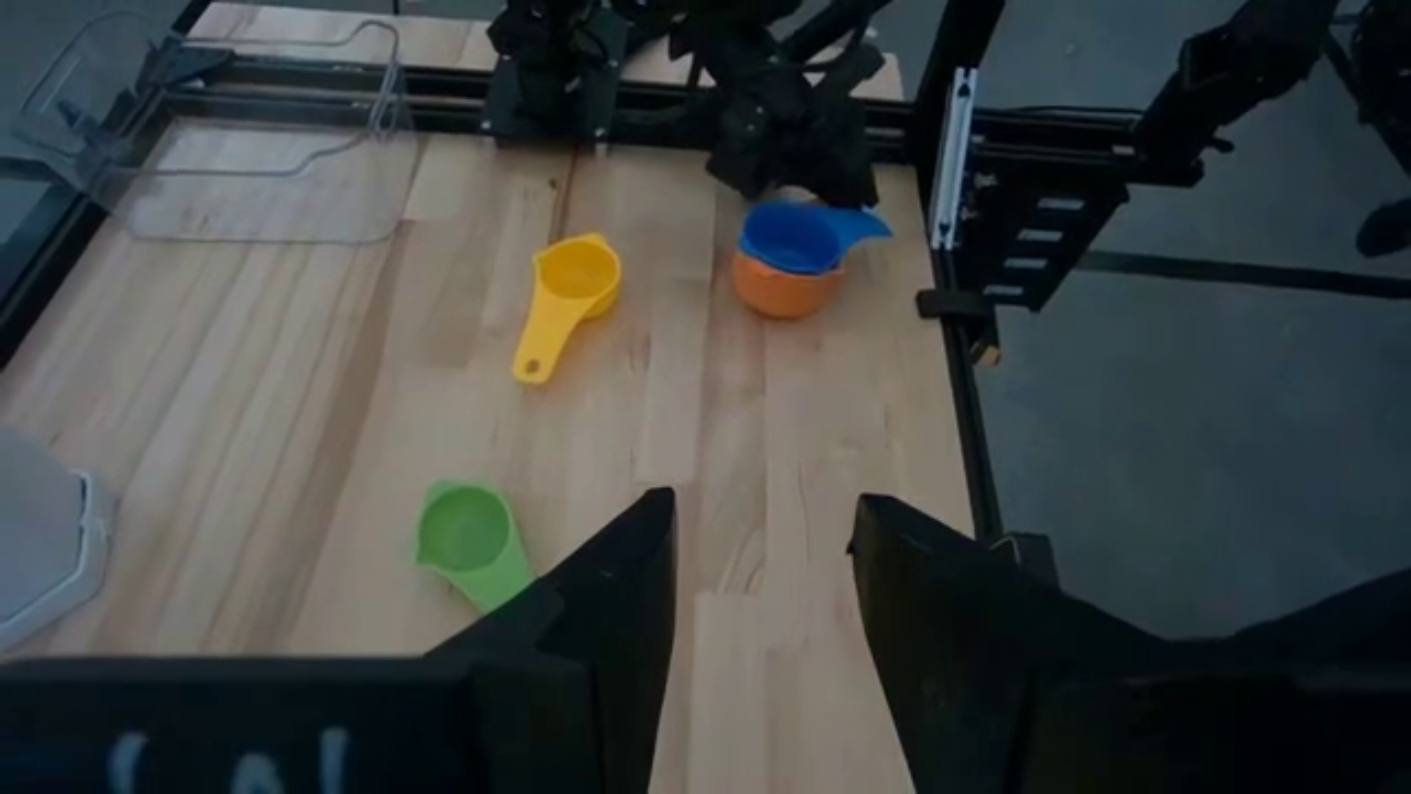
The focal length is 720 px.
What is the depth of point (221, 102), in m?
0.685
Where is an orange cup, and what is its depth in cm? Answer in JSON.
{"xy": [777, 283], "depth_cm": 56.0}
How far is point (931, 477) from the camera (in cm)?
53.2
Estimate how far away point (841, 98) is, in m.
0.525
